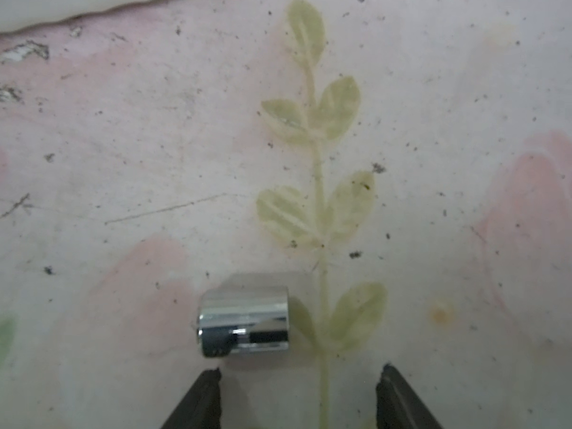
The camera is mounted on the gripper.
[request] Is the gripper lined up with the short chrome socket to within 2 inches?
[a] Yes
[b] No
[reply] [a]
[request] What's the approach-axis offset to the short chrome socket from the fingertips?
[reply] 0.3 inches
